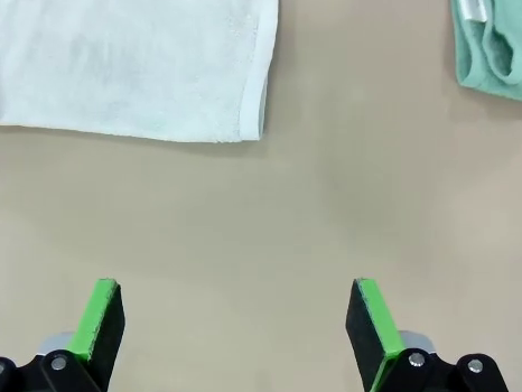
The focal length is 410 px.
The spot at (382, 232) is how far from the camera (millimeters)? Looks like 396 mm.
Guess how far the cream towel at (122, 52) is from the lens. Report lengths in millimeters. About 375 mm.
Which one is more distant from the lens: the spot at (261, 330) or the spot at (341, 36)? I'd go with the spot at (261, 330).
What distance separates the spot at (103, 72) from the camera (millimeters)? Approximately 380 mm.
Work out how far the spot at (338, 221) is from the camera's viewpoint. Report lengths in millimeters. 396 mm or so.
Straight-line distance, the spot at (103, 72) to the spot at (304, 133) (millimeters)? It comes to 211 mm.
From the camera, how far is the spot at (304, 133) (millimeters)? I'd say 383 mm.
